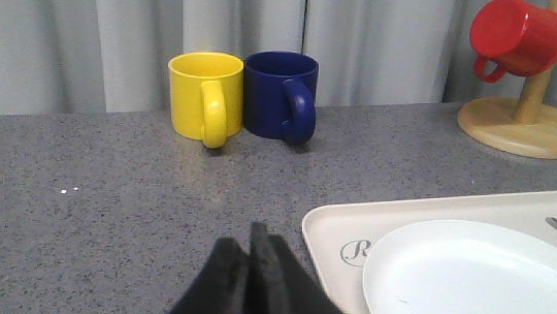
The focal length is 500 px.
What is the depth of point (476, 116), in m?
0.643
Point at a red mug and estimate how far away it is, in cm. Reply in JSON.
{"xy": [520, 35], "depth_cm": 50.6}
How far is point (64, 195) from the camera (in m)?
0.495
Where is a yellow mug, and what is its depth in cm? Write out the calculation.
Location: (206, 79)
Endpoints: (171, 100), (241, 100)
Size in pixels = 241 - 171 = 70 px
Actual size ~ 8.3 cm
Distance = focal length * actual size / size in pixels = 500 * 8.3 / 70 = 59.3 cm
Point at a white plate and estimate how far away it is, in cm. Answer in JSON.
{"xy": [469, 299], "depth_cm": 38.1}
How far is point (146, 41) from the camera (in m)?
0.632
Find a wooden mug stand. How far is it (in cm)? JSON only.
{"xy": [522, 126], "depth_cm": 61.8}
